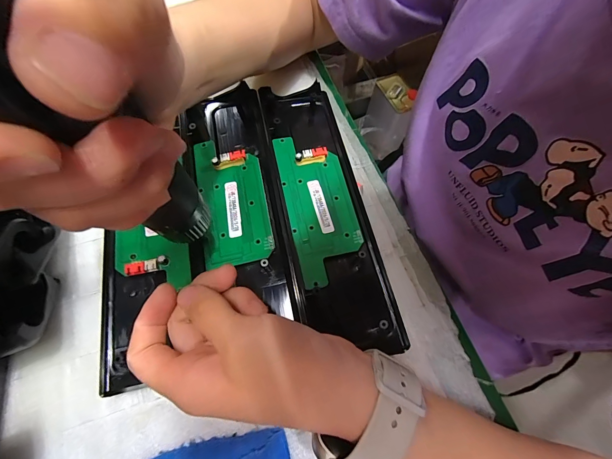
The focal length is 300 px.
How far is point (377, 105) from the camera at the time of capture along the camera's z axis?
1.151 m

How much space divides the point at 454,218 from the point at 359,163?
0.097m

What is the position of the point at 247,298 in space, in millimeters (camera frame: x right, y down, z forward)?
(-34, 40, 173)

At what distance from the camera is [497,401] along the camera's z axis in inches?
8.31

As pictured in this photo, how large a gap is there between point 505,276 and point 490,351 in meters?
0.155

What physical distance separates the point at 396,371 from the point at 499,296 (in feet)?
0.558

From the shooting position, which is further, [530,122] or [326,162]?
[326,162]

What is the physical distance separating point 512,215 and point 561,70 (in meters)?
0.092

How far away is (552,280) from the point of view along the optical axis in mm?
199

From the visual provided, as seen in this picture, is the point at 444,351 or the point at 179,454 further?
the point at 444,351

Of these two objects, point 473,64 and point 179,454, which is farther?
point 473,64

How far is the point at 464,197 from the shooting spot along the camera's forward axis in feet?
0.799

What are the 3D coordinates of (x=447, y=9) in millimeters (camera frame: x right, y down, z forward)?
(117, -181, 245)

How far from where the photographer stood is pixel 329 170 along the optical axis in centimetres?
25.9

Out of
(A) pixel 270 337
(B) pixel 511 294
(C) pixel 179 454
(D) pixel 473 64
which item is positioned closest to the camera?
(A) pixel 270 337

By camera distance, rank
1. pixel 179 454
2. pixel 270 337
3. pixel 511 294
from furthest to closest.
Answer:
pixel 511 294, pixel 179 454, pixel 270 337

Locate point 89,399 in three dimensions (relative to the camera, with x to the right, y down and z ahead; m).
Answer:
(-0.141, 0.110, 0.193)

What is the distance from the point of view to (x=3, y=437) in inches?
7.25

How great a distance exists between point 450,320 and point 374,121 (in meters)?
0.950

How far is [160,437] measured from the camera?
0.186 metres

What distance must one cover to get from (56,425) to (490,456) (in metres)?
0.250

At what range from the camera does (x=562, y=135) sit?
17.7cm

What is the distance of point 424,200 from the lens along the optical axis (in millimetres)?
280
